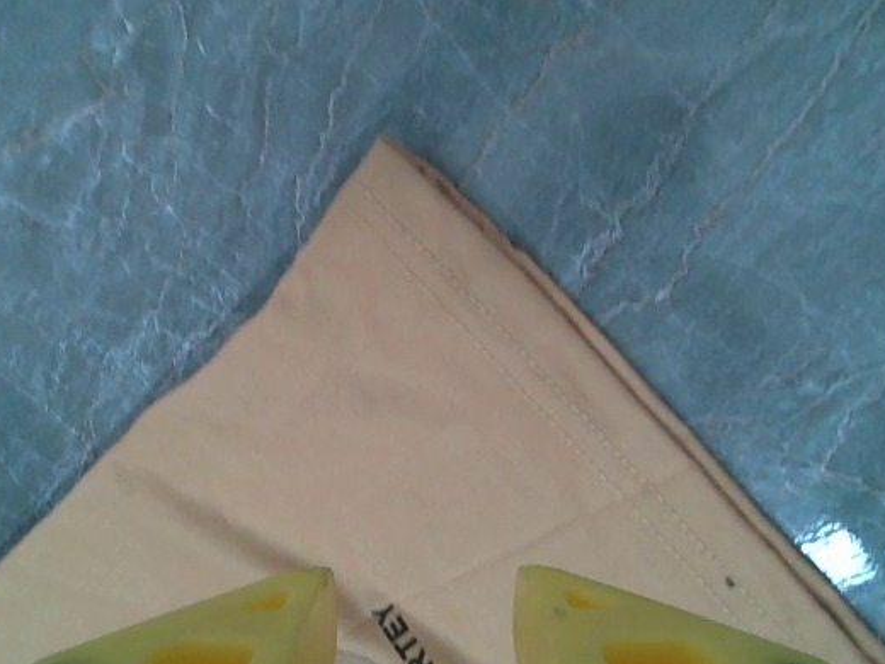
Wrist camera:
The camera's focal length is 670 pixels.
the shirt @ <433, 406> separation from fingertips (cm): 7.3
